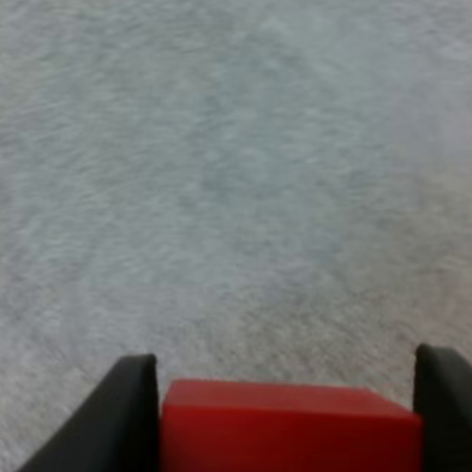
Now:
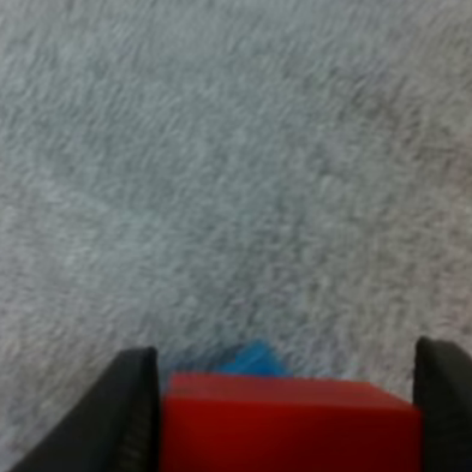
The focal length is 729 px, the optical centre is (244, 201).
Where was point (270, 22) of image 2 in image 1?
hidden
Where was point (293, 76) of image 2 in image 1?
hidden
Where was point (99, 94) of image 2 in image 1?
[295, 375]
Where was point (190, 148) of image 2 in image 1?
hidden
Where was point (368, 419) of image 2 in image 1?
on the gripper
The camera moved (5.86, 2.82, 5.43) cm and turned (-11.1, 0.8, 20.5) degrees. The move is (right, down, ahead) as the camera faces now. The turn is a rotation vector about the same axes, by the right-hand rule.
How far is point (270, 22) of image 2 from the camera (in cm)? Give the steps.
Match in image 1: hidden, so can't triangulate
Estimated depth ≈ 18.4 cm
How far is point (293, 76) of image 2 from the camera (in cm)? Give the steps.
Match in image 1: hidden, so can't triangulate
Estimated depth ≈ 18.3 cm
